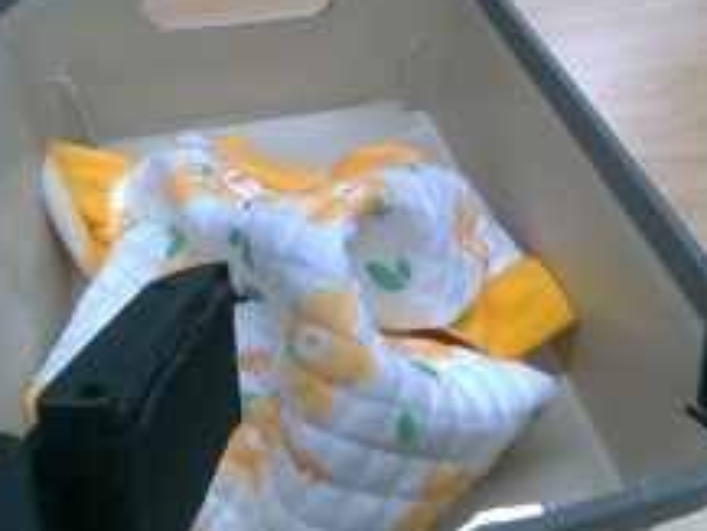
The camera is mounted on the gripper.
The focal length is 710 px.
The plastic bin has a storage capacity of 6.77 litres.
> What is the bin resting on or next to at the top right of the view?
A wood-look surface
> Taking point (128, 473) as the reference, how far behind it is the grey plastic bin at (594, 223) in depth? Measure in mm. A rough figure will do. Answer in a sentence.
The depth gap between point (128, 473) and the farther grey plastic bin at (594, 223) is 158 millimeters.
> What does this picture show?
A crumpled, quilted white garment with a printed pattern and yellow trim lies in a plastic bin, with a black gripper part in the foreground.
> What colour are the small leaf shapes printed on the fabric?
Green
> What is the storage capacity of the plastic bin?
6.77 litres
